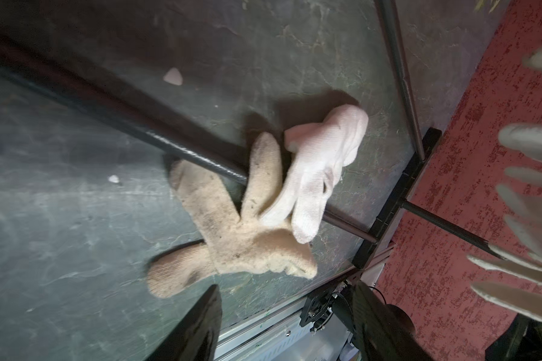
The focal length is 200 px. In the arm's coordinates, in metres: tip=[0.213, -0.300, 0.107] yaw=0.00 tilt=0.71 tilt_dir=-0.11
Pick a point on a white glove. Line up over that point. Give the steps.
White glove: pixel (317, 174)
Spot straight below the gripper: (210, 198)
Gap right in the image ≈ 0.086 m
Gap up in the image ≈ 0.001 m
Image right, in the arm's axes = (cos(yaw), sin(yaw)) = (cos(0.00), sin(0.00)) = (1.000, 0.000)
Image up, in the arm's axes = (-sin(yaw), cos(yaw)) = (0.000, 1.000)
Move = gap right × image right + gap up × image up = 0.086 × (1.000, 0.000) + 0.001 × (0.000, 1.000) = (0.086, 0.001) m
Target = tip + move = (0.213, -0.300) + (0.086, 0.001) = (0.299, -0.299) m
Length of the move = √(0.086² + 0.001²) = 0.086 m
Lined up already (within 0.02 m)? 0.086 ≥ 0.02, so no
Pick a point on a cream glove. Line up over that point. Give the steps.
Cream glove: pixel (239, 236)
Spot straight below the gripper: (210, 198)
Gap right in the image ≈ 0.013 m
Gap up in the image ≈ -0.037 m
Image right, in the arm's axes = (cos(yaw), sin(yaw)) = (cos(0.00), sin(0.00)) = (1.000, 0.000)
Image up, in the arm's axes = (-sin(yaw), cos(yaw)) = (0.000, 1.000)
Move = gap right × image right + gap up × image up = 0.013 × (1.000, 0.000) + (-0.037) × (0.000, 1.000) = (0.013, -0.037) m
Target = tip + move = (0.213, -0.300) + (0.013, -0.037) = (0.226, -0.337) m
Length of the move = √(0.013² + (-0.037)²) = 0.039 m
Lined up already (within 0.02 m)? 0.039 ≥ 0.02, so no
